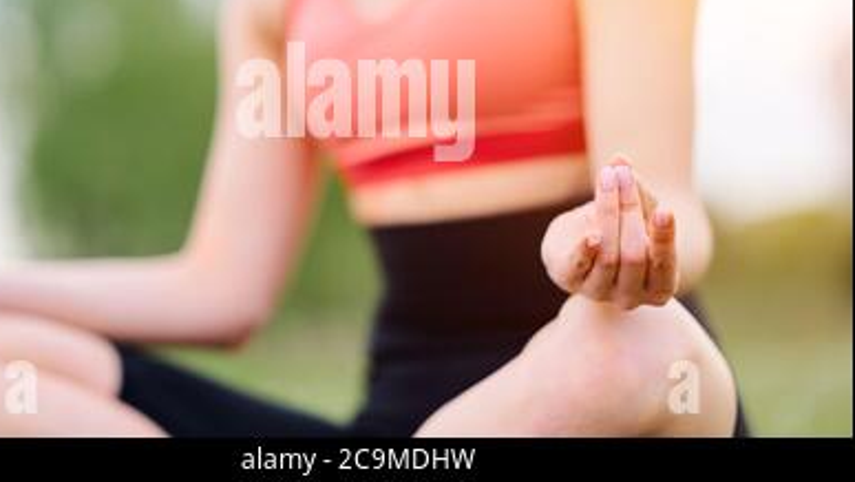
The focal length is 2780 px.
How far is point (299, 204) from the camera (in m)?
2.50
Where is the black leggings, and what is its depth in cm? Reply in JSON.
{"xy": [412, 334], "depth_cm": 233.1}
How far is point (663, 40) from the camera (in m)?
2.20
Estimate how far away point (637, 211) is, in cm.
189.5
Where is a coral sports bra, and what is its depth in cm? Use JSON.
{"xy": [445, 49], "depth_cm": 227.7}
